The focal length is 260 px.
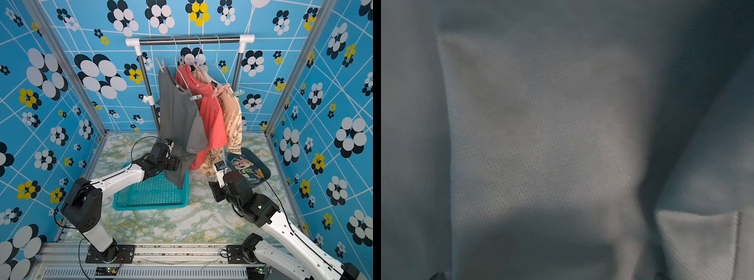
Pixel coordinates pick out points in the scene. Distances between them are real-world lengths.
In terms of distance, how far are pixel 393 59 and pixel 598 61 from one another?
9.6 cm

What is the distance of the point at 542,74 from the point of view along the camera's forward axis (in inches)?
3.57

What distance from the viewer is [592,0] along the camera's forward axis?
0.278 feet

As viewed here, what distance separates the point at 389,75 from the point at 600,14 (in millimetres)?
101

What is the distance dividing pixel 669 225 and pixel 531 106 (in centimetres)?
7.0

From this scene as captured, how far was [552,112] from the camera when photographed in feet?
0.31

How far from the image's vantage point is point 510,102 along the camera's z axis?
0.306 feet

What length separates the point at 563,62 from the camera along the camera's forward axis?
9.0cm

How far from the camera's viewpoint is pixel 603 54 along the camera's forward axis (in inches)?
3.53

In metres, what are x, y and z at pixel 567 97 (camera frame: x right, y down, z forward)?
(0.000, -0.014, 0.094)

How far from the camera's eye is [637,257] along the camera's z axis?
11.8 centimetres

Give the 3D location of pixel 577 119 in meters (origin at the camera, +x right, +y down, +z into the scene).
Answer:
(0.003, -0.007, 0.096)

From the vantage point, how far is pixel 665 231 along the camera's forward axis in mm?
108

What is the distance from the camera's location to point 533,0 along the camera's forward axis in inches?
3.34

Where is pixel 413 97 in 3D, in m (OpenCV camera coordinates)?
(-0.075, -0.019, 0.119)
